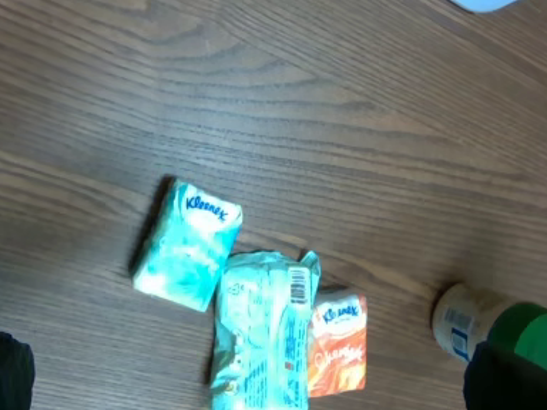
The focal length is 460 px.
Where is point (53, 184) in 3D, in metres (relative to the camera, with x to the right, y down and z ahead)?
(-0.139, -0.013, 0.284)

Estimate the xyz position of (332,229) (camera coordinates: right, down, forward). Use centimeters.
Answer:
(4.6, 1.9, 36.7)

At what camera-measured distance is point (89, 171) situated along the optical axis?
0.291 metres

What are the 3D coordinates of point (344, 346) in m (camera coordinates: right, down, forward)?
(0.052, 0.105, 0.348)

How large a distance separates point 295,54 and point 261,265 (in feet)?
0.506

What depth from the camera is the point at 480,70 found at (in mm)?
406

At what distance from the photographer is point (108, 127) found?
0.292 meters

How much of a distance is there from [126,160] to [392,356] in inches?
10.93

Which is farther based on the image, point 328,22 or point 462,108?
point 462,108

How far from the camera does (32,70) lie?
0.888ft

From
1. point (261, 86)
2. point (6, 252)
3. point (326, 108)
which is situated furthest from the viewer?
point (326, 108)

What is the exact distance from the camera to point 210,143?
320 mm

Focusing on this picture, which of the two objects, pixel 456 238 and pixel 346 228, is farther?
pixel 456 238

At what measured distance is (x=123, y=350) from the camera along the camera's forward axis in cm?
31.5

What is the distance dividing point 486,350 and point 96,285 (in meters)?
0.264

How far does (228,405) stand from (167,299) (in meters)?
0.083

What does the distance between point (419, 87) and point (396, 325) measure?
0.657 ft

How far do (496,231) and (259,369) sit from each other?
10.08 inches

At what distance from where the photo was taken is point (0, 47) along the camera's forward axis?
0.262 metres

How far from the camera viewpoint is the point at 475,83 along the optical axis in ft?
1.327

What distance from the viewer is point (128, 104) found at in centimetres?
29.6

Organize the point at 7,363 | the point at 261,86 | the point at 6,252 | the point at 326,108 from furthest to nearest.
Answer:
the point at 326,108
the point at 261,86
the point at 6,252
the point at 7,363

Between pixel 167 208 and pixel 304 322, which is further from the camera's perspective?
pixel 304 322
